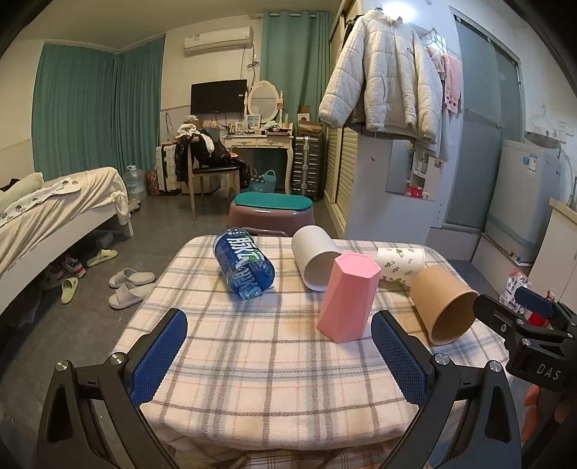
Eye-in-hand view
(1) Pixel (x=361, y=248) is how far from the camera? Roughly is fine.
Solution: 46 cm.
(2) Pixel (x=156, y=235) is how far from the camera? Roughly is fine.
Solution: 158 cm.
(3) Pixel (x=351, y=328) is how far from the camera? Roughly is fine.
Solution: 24 cm.
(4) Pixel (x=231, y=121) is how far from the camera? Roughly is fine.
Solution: 251 cm.
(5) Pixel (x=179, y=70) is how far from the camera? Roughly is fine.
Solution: 220 cm.
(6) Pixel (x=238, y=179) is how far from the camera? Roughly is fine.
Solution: 178 cm.
